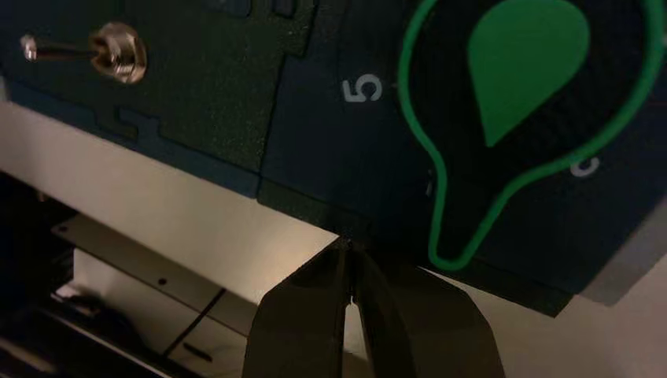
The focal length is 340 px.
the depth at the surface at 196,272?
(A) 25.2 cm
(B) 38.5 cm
(A)
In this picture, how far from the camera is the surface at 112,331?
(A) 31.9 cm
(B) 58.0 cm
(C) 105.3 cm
(A)
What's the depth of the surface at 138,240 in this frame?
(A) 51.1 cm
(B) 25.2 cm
(B)
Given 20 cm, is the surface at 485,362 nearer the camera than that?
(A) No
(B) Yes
(B)
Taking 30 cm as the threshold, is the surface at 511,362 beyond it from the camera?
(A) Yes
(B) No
(B)
